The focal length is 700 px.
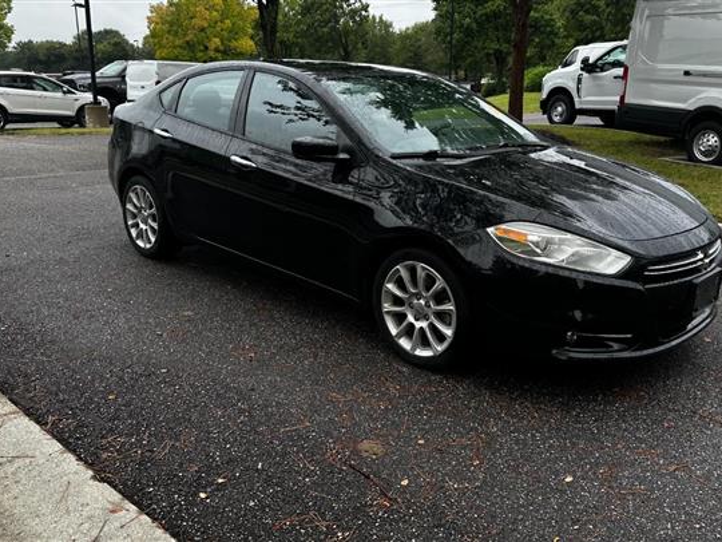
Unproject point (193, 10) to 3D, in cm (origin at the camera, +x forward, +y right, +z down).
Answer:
(5246, -1249, -1941)

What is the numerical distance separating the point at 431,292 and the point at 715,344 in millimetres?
1808

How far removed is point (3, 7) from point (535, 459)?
46973 mm

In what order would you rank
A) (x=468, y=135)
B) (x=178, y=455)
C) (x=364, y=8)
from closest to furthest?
(x=178, y=455) < (x=468, y=135) < (x=364, y=8)

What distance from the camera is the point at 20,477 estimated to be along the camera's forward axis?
2.75 meters

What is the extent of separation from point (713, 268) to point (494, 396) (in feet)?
4.43

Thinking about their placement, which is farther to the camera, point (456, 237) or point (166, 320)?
point (166, 320)

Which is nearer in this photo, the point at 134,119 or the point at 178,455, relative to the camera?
the point at 178,455

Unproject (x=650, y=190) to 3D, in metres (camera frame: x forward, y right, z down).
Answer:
(3.84, 1.59, -0.44)

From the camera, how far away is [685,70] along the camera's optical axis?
32.8ft

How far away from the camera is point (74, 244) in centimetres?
616

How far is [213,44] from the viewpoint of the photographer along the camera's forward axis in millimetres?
53038

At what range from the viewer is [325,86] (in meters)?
4.30

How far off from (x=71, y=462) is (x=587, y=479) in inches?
81.1

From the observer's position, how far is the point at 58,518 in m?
2.51

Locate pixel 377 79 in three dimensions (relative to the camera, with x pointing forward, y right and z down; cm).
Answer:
(459, 11, -125)

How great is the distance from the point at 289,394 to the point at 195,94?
264cm

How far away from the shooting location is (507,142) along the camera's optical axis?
14.7 ft

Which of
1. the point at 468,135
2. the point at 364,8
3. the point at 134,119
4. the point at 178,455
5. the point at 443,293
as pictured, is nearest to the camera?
the point at 178,455

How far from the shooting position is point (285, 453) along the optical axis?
2947mm

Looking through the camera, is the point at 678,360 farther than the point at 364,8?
No

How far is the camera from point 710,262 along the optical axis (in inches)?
142

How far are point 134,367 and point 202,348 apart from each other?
0.40 meters
